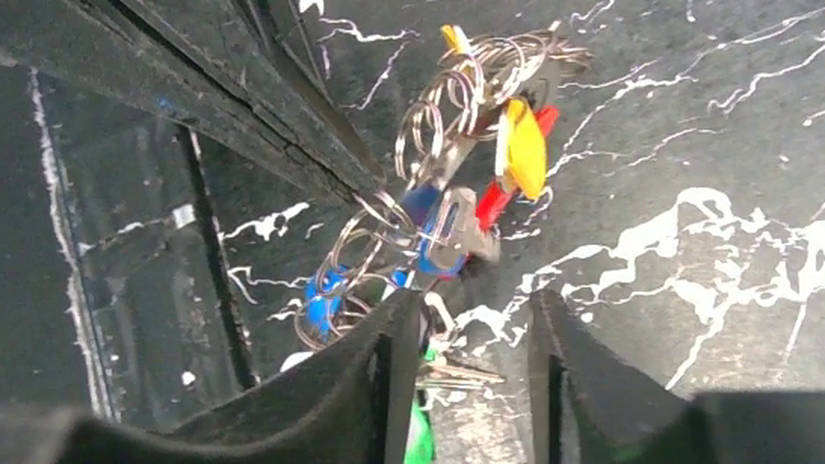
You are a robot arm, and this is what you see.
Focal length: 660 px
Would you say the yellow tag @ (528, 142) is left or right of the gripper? right
